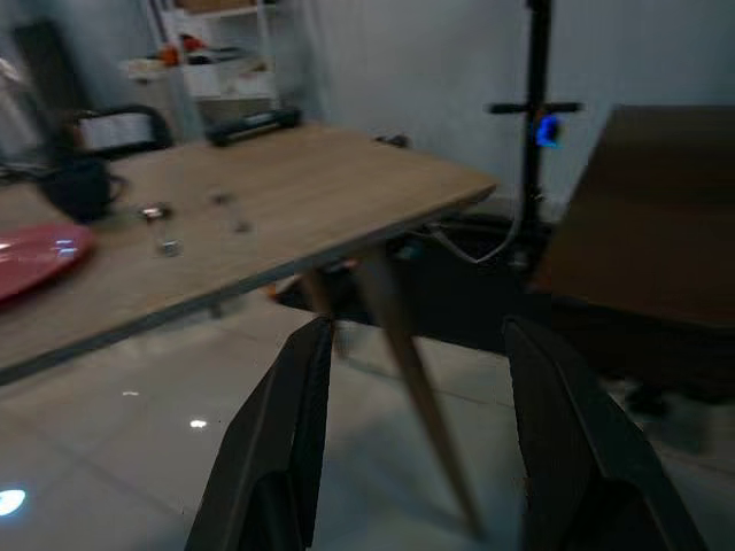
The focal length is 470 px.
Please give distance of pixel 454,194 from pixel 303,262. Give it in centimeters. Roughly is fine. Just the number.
19
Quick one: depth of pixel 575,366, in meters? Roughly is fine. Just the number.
0.08
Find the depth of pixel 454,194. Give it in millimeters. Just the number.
511
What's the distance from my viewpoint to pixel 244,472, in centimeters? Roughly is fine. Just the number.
6
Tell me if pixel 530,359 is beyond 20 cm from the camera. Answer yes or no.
No
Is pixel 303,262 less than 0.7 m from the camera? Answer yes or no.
Yes
